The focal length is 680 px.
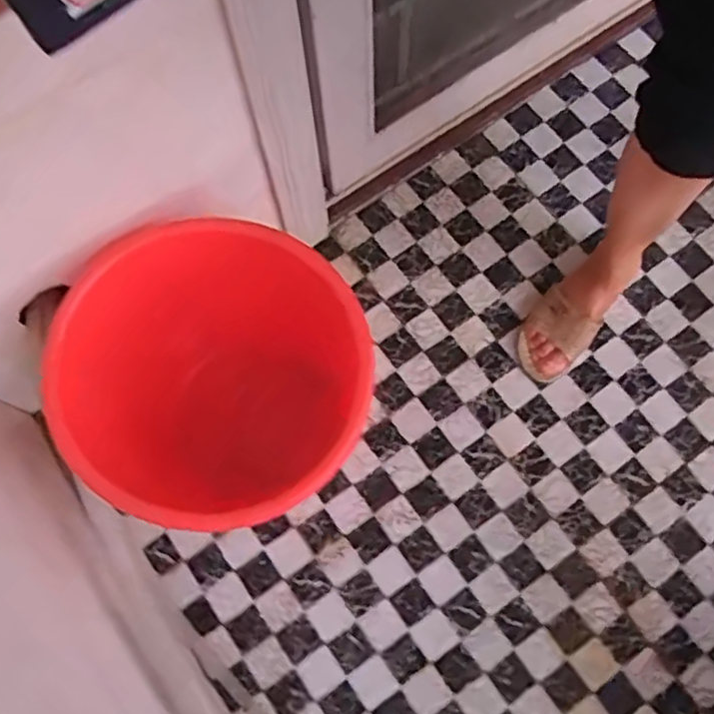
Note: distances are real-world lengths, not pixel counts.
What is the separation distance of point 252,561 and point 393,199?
1.908 ft

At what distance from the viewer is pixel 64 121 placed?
0.598m

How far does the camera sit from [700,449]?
95.2 centimetres

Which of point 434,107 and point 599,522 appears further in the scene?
point 434,107

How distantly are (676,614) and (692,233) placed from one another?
554 mm

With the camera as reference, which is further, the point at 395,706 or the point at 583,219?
the point at 583,219

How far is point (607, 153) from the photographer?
1.088 metres

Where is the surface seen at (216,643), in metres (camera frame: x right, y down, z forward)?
(-0.186, 0.380, 0.906)

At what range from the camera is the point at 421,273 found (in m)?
1.040

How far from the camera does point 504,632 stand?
898mm

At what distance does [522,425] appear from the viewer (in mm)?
971

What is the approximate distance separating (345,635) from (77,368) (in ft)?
1.586

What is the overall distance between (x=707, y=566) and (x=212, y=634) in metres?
0.669

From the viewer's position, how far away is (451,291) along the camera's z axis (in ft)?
3.386

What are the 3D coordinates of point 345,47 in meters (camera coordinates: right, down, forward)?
(-0.014, -0.359, 0.794)

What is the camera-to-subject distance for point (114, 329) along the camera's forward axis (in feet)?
2.573

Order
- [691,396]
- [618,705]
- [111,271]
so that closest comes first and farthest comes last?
[111,271]
[618,705]
[691,396]

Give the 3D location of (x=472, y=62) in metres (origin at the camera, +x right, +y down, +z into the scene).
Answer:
(0.173, -0.440, 1.022)

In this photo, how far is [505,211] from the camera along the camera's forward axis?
1.066 meters

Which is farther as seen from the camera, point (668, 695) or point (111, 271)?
point (668, 695)

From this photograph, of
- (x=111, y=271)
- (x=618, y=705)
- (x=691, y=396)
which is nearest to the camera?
(x=111, y=271)

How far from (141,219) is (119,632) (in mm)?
509

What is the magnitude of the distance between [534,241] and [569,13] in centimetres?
35.2
